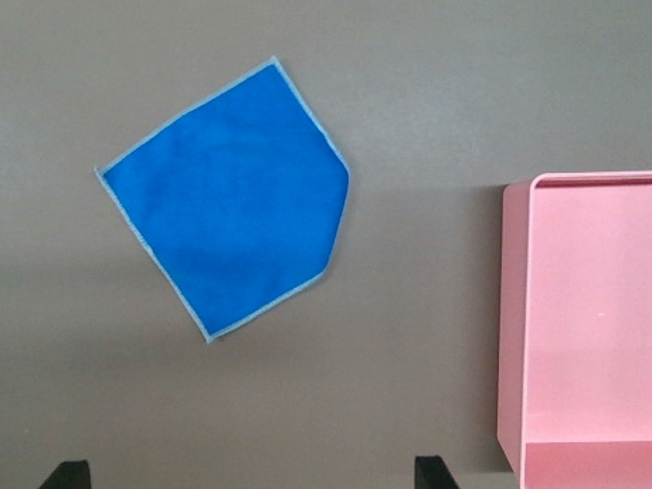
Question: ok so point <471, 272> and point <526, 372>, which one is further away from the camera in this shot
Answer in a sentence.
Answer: Out of point <471, 272> and point <526, 372>, the one further from the camera is point <471, 272>.

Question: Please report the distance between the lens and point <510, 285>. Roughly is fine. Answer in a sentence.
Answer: The distance from the camera to point <510, 285> is 582 mm.

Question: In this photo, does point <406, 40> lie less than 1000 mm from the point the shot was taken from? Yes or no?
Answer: yes

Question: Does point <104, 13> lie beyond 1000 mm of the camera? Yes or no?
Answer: no

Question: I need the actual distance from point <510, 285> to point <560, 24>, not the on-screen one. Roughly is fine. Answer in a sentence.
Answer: From point <510, 285> to point <560, 24> it is 279 mm.

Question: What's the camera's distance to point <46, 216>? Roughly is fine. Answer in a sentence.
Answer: The depth of point <46, 216> is 610 mm.

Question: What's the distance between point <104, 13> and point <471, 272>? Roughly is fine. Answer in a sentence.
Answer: Point <104, 13> and point <471, 272> are 493 mm apart.

